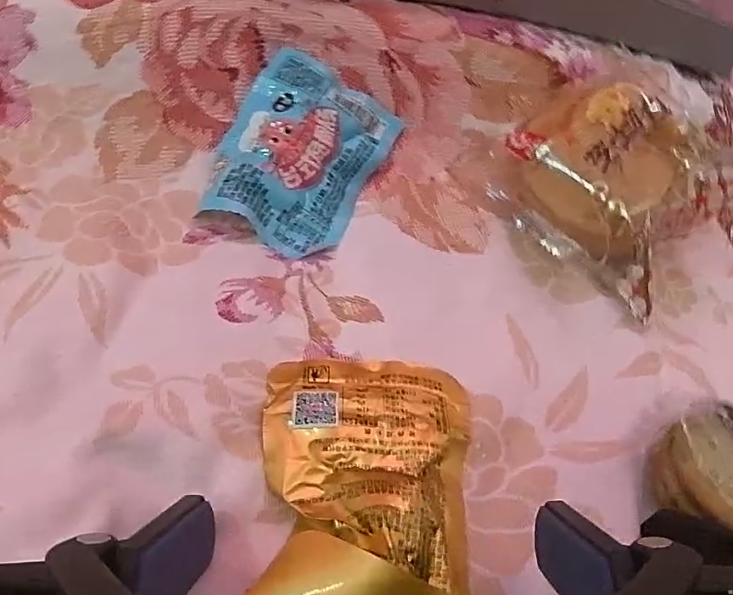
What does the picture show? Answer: Several packaged snacks, including a blue packet and a shiny gold one, lie on pink floral fabric in front of a gripper's two dark fingers.
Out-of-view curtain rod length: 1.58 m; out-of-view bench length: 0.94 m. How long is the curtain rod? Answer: The curtain rod is 1.58 m long.
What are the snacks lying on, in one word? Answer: Cloth
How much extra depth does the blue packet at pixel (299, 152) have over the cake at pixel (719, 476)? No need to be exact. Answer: 8 cm
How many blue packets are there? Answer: Just one
